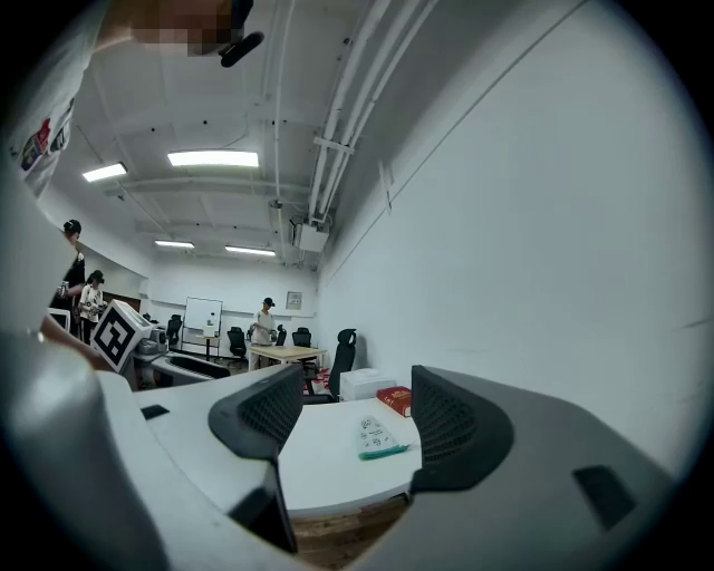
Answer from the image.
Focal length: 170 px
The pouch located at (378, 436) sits 0.46 m from the camera.
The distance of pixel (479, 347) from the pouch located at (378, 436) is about 0.49 m.
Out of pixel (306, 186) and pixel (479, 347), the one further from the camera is pixel (306, 186).
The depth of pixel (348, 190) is 2.53 m.
